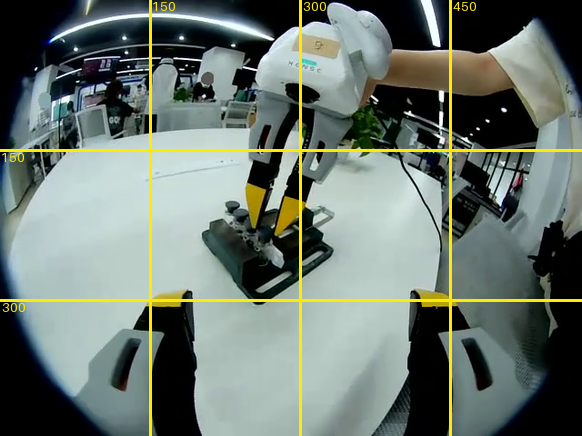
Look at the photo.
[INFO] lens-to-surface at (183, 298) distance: 88 millimetres
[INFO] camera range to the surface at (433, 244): 386 millimetres
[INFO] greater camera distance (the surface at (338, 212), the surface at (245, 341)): the surface at (338, 212)
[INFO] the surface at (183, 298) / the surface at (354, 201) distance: 461 millimetres
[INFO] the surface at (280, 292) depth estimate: 207 millimetres
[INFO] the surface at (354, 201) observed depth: 490 millimetres
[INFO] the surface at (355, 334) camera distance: 173 millimetres
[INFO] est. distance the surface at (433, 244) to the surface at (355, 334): 349 millimetres
